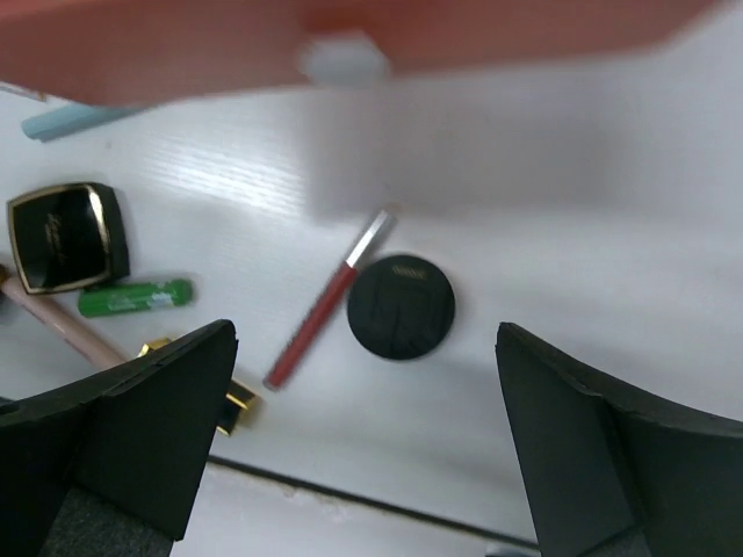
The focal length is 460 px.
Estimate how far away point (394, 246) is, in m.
0.282
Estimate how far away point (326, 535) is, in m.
0.288
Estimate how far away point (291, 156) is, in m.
0.286
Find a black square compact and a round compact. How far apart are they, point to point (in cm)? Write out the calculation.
Black square compact: pixel (67, 240), depth ≈ 28.1 cm
Round compact: pixel (401, 298), depth ≈ 25.7 cm
Gap in the image plane ≈ 20.9 cm
Depth gap = 28.1 - 25.7 = 2.4 cm
Straight-line distance = √(gap in the image plane² + depth gap²) = √(20.9² + 2.4²) = 21.0 cm
